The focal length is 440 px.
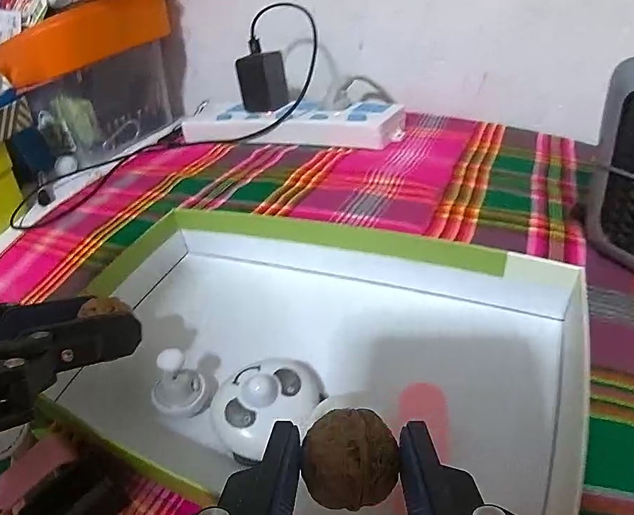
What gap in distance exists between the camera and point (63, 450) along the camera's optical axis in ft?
0.493

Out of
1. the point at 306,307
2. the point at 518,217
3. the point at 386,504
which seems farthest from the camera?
the point at 518,217

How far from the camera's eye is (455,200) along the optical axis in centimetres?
31.2

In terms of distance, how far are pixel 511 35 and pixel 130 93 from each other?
0.480 meters

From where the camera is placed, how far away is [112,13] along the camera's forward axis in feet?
1.422

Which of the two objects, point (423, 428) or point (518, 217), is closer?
point (423, 428)

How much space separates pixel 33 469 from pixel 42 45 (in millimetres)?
489

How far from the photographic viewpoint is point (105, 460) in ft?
0.497

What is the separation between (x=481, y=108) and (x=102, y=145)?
47.6 cm

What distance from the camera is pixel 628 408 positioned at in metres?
0.150

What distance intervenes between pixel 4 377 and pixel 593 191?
0.979ft

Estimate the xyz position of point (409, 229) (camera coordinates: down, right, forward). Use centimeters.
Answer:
(-2.0, 6.1, 28.5)

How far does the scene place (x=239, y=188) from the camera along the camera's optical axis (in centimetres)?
37.1

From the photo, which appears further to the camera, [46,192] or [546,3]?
[46,192]

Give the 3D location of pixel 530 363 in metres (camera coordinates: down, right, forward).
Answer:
(0.047, 0.098, 0.179)

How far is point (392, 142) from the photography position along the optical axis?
41.8cm

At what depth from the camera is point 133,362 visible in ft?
0.707

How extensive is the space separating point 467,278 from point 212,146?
0.363 meters

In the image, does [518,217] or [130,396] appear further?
[518,217]

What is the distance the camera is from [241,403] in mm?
161

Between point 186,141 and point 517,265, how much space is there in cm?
43.2

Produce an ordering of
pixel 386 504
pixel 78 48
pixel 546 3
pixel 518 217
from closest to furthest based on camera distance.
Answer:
pixel 386 504, pixel 518 217, pixel 546 3, pixel 78 48

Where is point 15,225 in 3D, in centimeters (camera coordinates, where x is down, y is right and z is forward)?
(-5.2, -35.1, 42.0)
